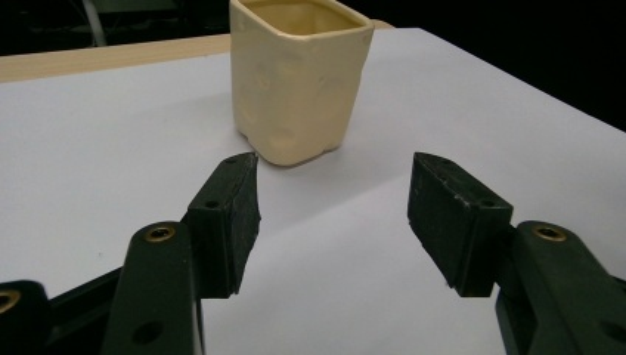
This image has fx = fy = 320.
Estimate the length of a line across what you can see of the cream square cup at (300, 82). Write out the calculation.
Actual size ≈ 9.7 cm
Opposite edges: (232, 82), (359, 82)
Size in pixels = 359 - 232 = 127 px
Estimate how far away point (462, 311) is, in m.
0.199
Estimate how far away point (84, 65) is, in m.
0.369
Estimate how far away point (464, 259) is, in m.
0.080
